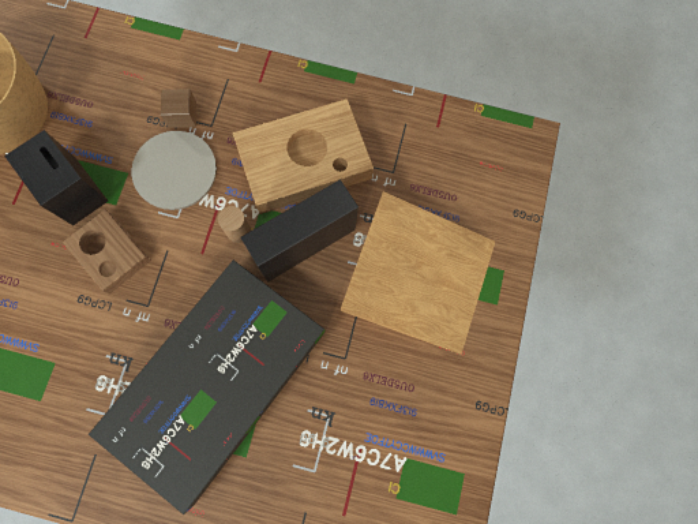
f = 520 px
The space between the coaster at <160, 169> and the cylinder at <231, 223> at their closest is 40 millimeters.
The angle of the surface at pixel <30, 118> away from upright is 7 degrees.
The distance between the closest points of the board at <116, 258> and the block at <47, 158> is 14 millimeters.
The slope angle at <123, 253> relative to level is 0 degrees.
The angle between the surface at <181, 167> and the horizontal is 0 degrees.
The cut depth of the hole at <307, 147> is 14 millimeters.
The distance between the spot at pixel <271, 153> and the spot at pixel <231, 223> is 87 millimeters.
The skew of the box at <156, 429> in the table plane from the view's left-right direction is 53 degrees.
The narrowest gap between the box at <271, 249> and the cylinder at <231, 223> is 19 millimeters.
